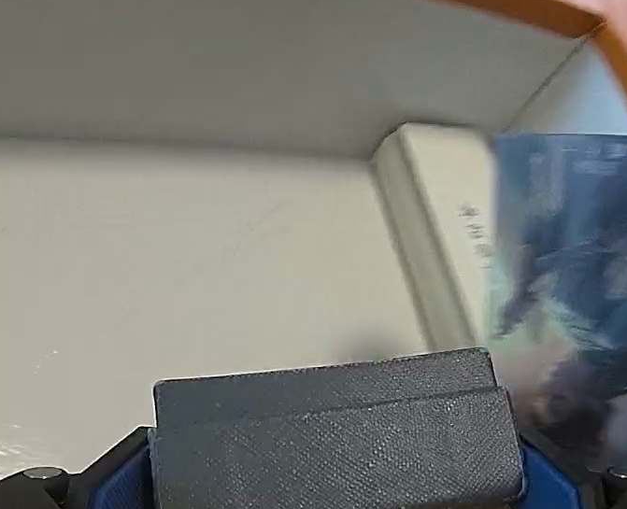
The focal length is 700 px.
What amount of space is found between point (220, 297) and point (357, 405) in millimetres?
149

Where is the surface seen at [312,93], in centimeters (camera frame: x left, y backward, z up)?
(0.1, -28.2, 6.6)

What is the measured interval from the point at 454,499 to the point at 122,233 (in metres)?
0.184

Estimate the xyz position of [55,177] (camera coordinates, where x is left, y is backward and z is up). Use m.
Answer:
(0.101, -0.261, 0.030)

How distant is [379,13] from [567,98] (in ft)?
0.338

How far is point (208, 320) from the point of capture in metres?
0.259

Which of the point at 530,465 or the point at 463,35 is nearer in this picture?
the point at 530,465

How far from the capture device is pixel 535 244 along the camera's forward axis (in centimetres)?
18.0

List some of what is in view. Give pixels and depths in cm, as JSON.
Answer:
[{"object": "grey case", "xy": [333, 445], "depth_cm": 12.1}]

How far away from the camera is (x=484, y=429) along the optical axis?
0.397 feet

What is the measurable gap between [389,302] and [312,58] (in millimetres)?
107

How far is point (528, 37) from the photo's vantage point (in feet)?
0.906

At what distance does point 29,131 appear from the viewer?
257 mm

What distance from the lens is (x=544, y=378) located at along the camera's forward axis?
18.0 cm

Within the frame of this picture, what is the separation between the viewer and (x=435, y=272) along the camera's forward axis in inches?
11.27

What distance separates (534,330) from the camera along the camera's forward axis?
183 millimetres

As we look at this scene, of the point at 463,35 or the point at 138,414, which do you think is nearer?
the point at 138,414

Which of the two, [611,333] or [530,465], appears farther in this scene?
[611,333]
